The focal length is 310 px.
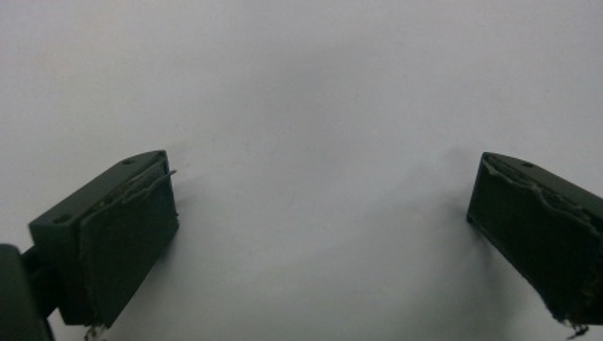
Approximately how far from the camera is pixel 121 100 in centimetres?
12.0

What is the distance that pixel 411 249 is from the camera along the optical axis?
107mm

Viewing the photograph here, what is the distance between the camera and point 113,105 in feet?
0.39

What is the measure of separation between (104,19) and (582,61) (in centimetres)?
21.7

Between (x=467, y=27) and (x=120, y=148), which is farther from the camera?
(x=467, y=27)

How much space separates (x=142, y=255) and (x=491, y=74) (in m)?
0.15

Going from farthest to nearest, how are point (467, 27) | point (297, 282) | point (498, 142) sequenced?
point (467, 27) → point (498, 142) → point (297, 282)

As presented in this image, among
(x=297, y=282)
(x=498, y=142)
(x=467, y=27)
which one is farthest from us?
(x=467, y=27)

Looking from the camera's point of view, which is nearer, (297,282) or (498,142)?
(297,282)

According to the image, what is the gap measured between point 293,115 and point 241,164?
0.093 feet

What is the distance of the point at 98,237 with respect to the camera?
6.1 cm

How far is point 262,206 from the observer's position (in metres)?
0.11

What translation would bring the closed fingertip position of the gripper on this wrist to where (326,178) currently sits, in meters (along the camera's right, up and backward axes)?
(-0.001, 0.003, -0.001)

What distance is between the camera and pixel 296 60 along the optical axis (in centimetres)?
13.2

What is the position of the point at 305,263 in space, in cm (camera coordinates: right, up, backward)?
(0.2, -3.2, -10.4)

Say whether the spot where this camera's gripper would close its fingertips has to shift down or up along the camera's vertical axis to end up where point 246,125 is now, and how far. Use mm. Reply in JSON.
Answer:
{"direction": "up", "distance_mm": 24}

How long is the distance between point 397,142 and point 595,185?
7.7cm

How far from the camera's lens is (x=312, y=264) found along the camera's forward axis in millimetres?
103

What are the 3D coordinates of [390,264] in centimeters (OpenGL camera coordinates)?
(3.1, -3.3, -10.5)

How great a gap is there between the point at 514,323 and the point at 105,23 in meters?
0.20

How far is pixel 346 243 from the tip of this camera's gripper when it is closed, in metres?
0.02

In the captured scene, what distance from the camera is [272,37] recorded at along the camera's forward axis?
0.14 metres

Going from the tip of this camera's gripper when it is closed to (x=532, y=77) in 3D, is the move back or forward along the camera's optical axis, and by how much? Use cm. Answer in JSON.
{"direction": "forward", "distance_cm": 2.3}

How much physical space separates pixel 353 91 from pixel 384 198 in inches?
1.82

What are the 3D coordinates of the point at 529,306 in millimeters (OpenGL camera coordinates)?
(78, -46, -103)

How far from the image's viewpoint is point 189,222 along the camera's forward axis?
10.4 centimetres
